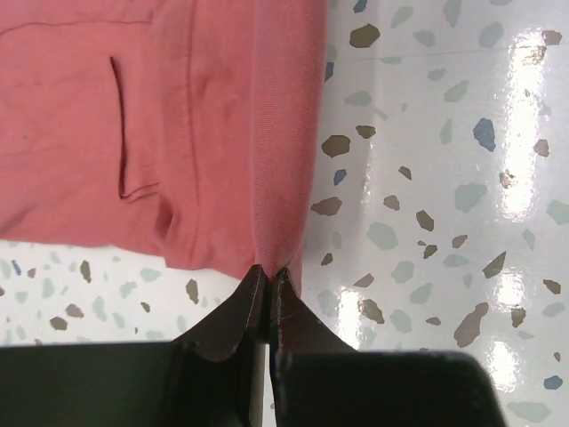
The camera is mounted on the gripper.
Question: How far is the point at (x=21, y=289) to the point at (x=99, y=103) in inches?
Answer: 7.6

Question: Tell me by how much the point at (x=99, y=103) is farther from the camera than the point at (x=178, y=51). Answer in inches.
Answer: 1.5

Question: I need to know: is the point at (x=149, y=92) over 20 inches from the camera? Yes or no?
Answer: No.

